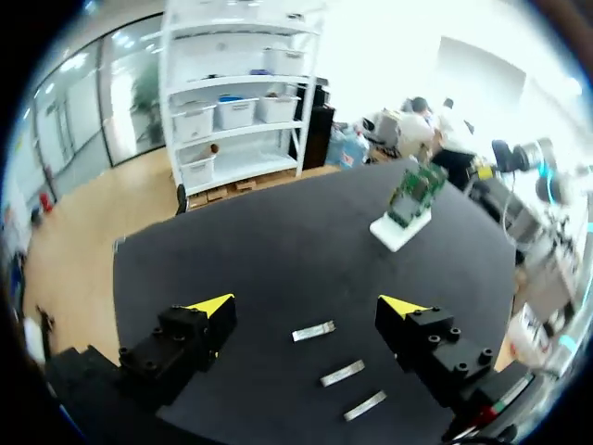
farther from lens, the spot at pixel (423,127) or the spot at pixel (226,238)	The spot at pixel (423,127)
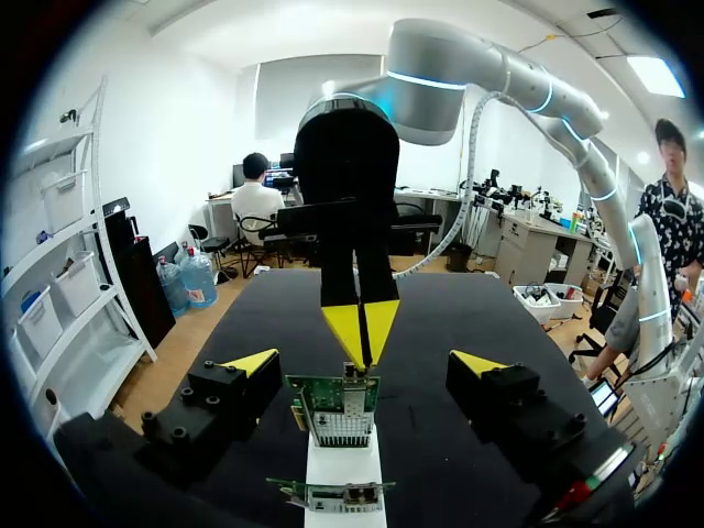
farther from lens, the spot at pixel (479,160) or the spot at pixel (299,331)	The spot at pixel (479,160)
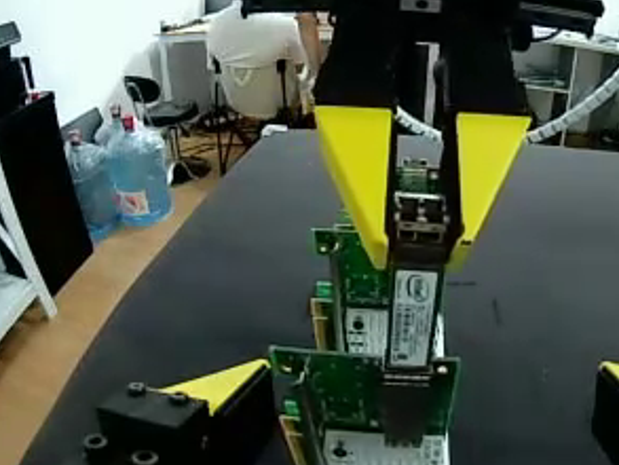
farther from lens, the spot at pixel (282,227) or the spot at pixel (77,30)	The spot at pixel (77,30)
